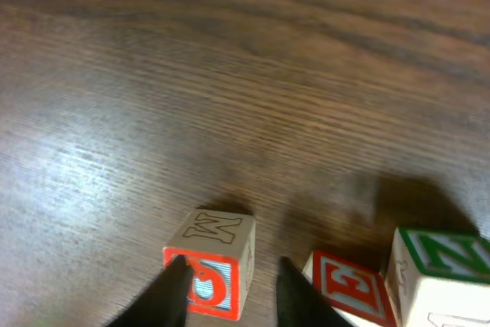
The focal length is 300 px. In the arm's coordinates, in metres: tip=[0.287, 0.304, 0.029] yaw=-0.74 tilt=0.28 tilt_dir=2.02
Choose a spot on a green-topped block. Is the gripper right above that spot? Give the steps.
Green-topped block: pixel (454, 281)
Spot straight below the gripper: (240, 245)
Gap right in the image ≈ 0.066 m
Gap up in the image ≈ 0.003 m
Image right, in the arm's axes = (cos(yaw), sin(yaw)) = (cos(-0.74), sin(-0.74)) = (0.738, -0.674)
Image up, in the arm's axes = (-sin(yaw), cos(yaw)) = (0.674, 0.738)
Move = gap right × image right + gap up × image up = 0.066 × (0.738, -0.674) + 0.003 × (0.674, 0.738) = (0.051, -0.042) m
New position = tip + move = (0.287, 0.304) + (0.051, -0.042) = (0.338, 0.262) m
Distance to move = √(0.051² + (-0.042)²) = 0.066 m
Lined up (within 0.02 m)? 0.066 ≥ 0.02, so no
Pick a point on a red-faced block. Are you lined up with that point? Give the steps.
Red-faced block: pixel (351, 285)
Spot straight below the gripper: (240, 245)
Gap right in the image ≈ 0.041 m
Gap up in the image ≈ -0.017 m
Image right, in the arm's axes = (cos(yaw), sin(yaw)) = (cos(-0.74), sin(-0.74)) = (0.738, -0.674)
Image up, in the arm's axes = (-sin(yaw), cos(yaw)) = (0.674, 0.738)
Move = gap right × image right + gap up × image up = 0.041 × (0.738, -0.674) + (-0.017) × (0.674, 0.738) = (0.019, -0.040) m
New position = tip + move = (0.287, 0.304) + (0.019, -0.040) = (0.306, 0.264) m
Distance to move = √(0.019² + (-0.040)²) = 0.044 m
Lined up (within 0.02 m)? 0.044 ≥ 0.02, so no
